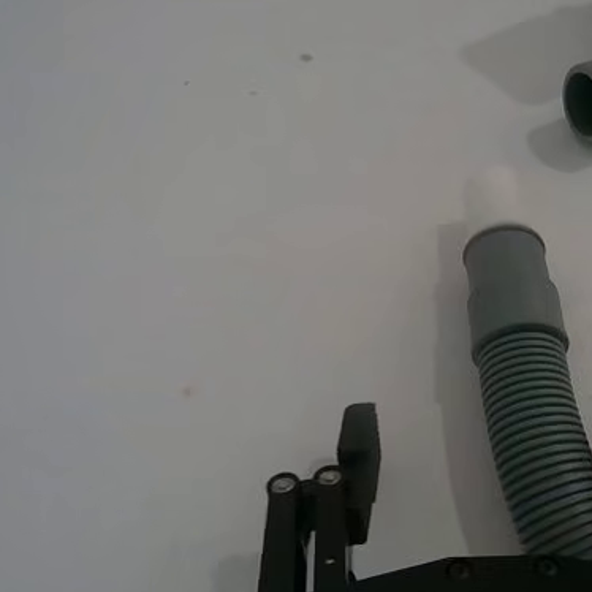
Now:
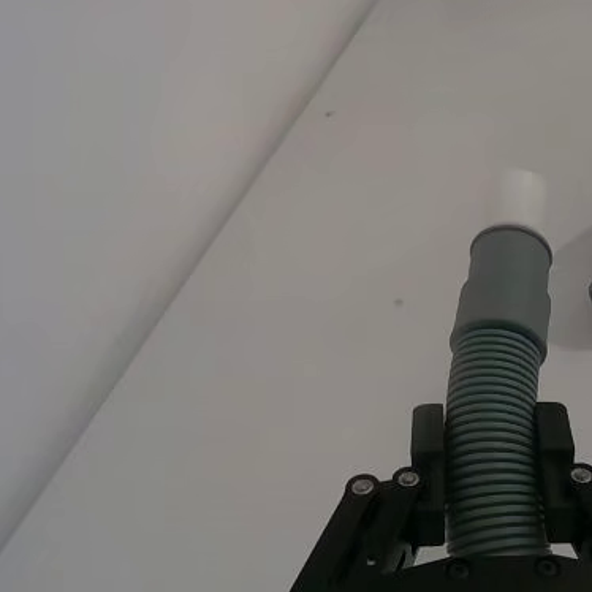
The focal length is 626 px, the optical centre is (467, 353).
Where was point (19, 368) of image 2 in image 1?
out of view
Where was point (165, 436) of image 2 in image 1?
out of view
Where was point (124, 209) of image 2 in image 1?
out of view
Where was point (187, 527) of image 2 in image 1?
out of view
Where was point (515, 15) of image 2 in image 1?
out of view
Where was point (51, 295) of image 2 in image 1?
out of view
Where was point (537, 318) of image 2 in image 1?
moved
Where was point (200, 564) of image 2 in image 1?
out of view
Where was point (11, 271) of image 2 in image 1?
out of view
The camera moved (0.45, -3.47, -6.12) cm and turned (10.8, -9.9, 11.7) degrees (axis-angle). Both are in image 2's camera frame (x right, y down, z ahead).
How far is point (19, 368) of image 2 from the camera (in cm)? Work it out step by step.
In image 1: out of view, so can't triangulate
Depth by eye ≈ 28.3 cm
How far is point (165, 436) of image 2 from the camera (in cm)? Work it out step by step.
In image 1: out of view, so can't triangulate
Depth by eye ≈ 26.8 cm
